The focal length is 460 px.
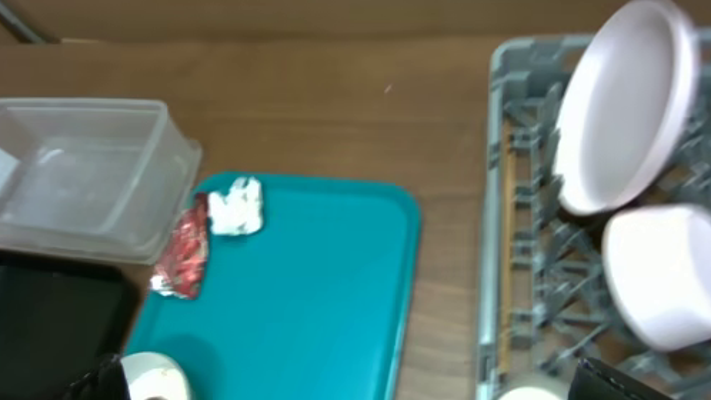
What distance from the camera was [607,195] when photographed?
15.51 inches

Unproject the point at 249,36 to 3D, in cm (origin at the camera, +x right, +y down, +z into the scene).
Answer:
(-17.5, -26.8, 76.2)

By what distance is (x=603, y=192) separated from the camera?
404 millimetres

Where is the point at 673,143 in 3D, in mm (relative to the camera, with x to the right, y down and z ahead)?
(220, -39, 324)

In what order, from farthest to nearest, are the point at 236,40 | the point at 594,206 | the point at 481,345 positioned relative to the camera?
the point at 236,40, the point at 594,206, the point at 481,345

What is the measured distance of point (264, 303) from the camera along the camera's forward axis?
0.515 meters

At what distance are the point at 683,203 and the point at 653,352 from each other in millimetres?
146

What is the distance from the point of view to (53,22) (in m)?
0.850

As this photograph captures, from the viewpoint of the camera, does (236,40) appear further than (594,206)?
Yes

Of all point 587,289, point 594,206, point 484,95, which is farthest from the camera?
point 484,95

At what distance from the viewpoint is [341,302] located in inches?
19.59

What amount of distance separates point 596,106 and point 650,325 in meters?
0.221

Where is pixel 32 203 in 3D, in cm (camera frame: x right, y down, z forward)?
(-48.2, 0.5, 67.4)

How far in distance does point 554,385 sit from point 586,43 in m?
0.340

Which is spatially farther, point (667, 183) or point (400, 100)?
point (400, 100)

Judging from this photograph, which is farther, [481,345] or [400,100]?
[400,100]

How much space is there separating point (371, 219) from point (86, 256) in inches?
15.17

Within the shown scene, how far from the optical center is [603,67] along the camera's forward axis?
0.455 meters

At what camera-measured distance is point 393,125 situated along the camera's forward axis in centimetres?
60.7

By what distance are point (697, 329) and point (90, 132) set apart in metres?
0.752

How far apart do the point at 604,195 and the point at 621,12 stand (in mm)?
162

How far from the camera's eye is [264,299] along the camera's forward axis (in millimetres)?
517

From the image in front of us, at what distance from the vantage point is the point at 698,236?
35.4 cm
